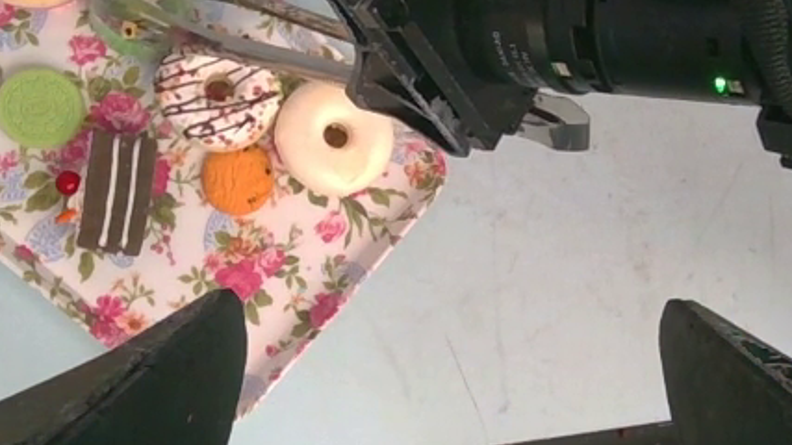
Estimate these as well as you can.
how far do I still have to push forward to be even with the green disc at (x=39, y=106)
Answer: 24.3 centimeters
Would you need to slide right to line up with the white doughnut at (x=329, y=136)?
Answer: no
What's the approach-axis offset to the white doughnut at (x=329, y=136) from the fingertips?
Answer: 25.9 centimeters
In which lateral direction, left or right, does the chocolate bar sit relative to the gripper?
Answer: left
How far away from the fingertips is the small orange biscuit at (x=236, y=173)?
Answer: 34.2 centimeters
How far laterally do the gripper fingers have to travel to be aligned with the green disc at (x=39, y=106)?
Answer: left 22.5 centimeters
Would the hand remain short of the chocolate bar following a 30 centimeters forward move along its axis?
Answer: no
